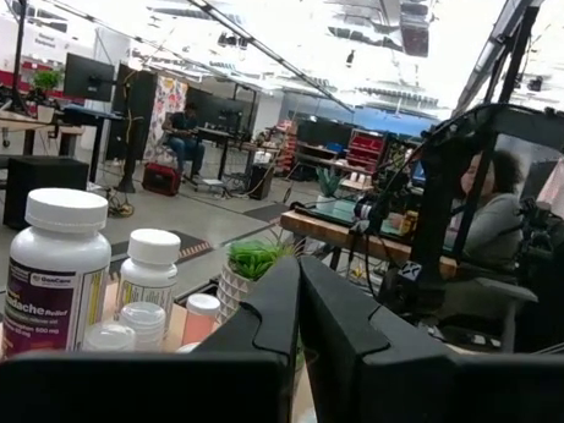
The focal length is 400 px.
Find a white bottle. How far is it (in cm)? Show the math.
Position in the image: (149, 270)
Opposite edges: (121, 274), (175, 281)
Size in pixels = √((175 - 121)² + (281 - 274)²) = 54 px
Actual size ≈ 4.6 cm
Depth = focal length · actual size / size in pixels = 400 · 4.6 / 54 = 34.1 cm
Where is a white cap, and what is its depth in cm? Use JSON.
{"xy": [67, 210], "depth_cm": 25.2}
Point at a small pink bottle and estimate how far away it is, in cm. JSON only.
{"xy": [201, 302], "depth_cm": 31.7}
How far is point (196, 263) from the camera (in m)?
3.295
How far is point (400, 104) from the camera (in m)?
5.317
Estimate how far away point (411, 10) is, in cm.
418.5
